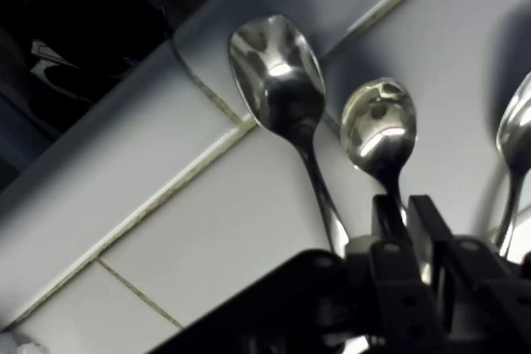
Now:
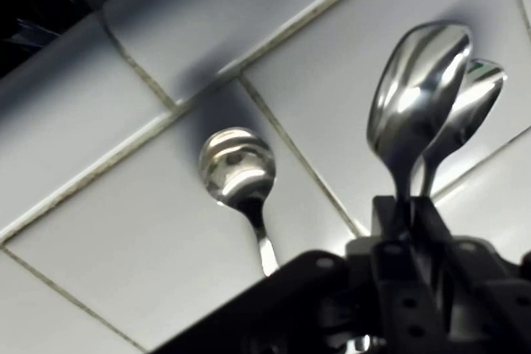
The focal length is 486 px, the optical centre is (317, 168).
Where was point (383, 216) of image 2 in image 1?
on the gripper
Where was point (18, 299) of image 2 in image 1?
[113, 308]
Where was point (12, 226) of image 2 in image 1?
[104, 241]
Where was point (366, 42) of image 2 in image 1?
[432, 44]
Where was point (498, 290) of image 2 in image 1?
on the gripper
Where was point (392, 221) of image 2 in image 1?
on the gripper
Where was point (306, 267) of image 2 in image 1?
on the gripper
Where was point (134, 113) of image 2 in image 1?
[204, 130]
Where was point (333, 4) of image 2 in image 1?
[392, 8]
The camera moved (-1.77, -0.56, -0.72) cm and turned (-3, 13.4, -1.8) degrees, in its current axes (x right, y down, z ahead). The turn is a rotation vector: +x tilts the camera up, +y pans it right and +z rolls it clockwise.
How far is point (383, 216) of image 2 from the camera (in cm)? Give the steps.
In image 1: it moves with the camera, so can't triangulate
Depth: about 15.5 cm
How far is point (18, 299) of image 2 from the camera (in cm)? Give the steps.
In image 1: (113, 308)
Lens distortion: small
Corrected for the turn = (113, 308) rotated by (3, -13.4, 1.8) degrees = (-39, 289)
Parallax in x = -39 - 18 = -57 px
Pixels from centre = -39 - 317 = -356 px
Depth = (focal length * move right - pixels from centre * move ahead) / parallax = (486 * (-1.77) - (-356) * (-0.72)) / (-57) = (-860.22 - 256.32) / (-57) = -1116.54 / (-57) = 19.6 cm
